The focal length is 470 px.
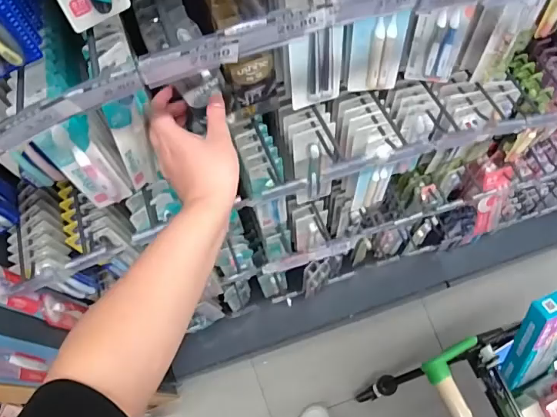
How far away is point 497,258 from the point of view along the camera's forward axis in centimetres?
148.0

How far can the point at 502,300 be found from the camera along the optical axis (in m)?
1.528

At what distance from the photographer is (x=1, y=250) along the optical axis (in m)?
0.634

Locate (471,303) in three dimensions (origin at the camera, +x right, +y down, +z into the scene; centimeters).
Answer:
(66.9, 31.0, 151.4)

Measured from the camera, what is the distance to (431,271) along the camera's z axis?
145.9 cm

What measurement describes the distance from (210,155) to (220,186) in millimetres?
35

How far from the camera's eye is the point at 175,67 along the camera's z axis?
14.11 inches

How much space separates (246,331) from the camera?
57.47 inches

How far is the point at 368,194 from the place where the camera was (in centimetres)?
84.8

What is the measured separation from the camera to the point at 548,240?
150.0cm

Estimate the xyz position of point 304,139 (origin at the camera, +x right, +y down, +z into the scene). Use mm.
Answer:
(38, -106, 716)

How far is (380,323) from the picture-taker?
1.492 m

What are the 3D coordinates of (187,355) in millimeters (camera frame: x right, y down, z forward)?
(-286, 451, 1397)
